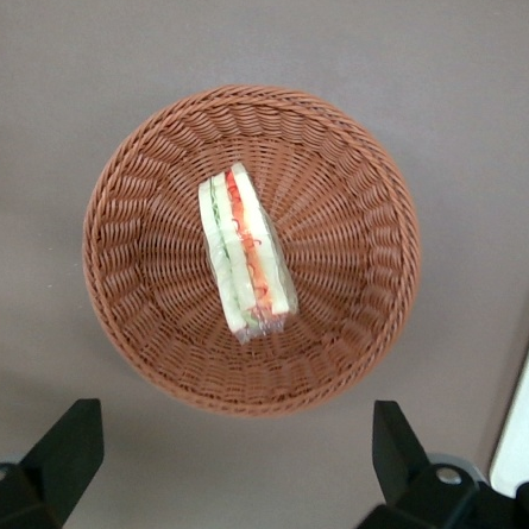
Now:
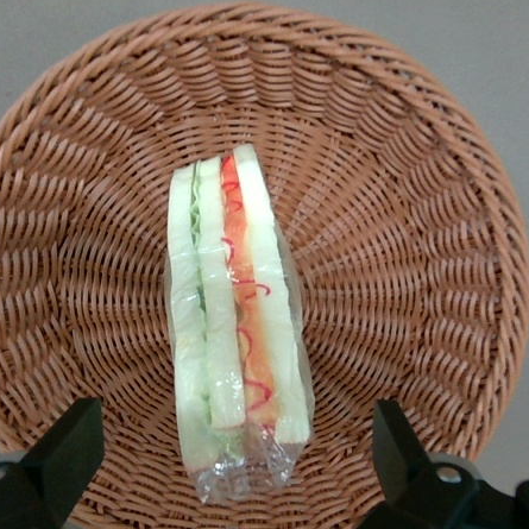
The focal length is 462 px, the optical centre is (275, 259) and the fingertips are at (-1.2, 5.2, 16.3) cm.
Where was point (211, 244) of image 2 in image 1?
[226, 223]
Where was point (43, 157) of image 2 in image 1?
[124, 190]
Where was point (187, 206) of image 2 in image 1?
[210, 204]
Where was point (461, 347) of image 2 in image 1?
[388, 261]
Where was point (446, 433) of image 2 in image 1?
[385, 314]
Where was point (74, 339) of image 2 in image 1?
[155, 296]
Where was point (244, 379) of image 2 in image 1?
[253, 286]
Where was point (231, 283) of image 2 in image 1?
[240, 241]
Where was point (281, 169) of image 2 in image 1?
[261, 172]
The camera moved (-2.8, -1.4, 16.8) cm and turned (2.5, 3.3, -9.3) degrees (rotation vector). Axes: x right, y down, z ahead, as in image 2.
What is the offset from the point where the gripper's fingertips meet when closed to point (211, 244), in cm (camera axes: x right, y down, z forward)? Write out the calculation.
Same point in image 1: (226, 223)
Lens distortion: small
With the camera's turn undone = (226, 223) rotated by (-2.5, -3.3, 9.3) degrees = (204, 233)
Shift in y = 233 − 244 = -11 px
Pixels from centre = 233 − 259 = -26 px
Depth = (focal length × move down − pixels from centre × move ahead) / shift = (462 × (-1.4) − (-26) × 16.8) / (-11) = (-646.8 − (-436.8)) / (-11) = -210 / (-11) = 19.1 cm
Right of the camera = (x − centre x) × depth / focal length = (211 − 275) × 19.1 / 462 = -2.6 cm
Down from the camera = (y − centre y) × depth / focal length = (244 − 259) × 19.1 / 462 = -0.6 cm
From the fingertips = (right, down, depth) − fingertips = (-2.6, -0.6, 19.1) − (-1.2, 5.2, 16.3) = (-1.4, -5.8, 2.8) cm
Between the fingers? no
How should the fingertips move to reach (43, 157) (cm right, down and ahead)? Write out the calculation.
Same point in image 1: (124, 190)
Lens distortion: small
With the camera's turn undone = (124, 190) rotated by (-2.5, -3.3, 9.3) degrees = (107, 183)
Shift in x = 107 − 43 = 64 px
Pixels from centre = 107 − 275 = -168 px
Depth = (focal length × move right − pixels from centre × move ahead) / shift = (462 × (-2.8) − (-168) × 16.8) / 64 = (-1293.6 − (-2822.4)) / 64 = 1528.8 / 64 = 23.9 cm
Right of the camera = (x − centre x) × depth / focal length = (43 − 275) × 23.9 / 462 = -12.0 cm
Down from the camera = (y − centre y) × depth / focal length = (157 − 259) × 23.9 / 462 = -5.3 cm
From the fingertips = (right, down, depth) − fingertips = (-12.0, -5.3, 23.9) − (-1.2, 5.2, 16.3) = (-10.8, -10.5, 7.6) cm
Between the fingers? no
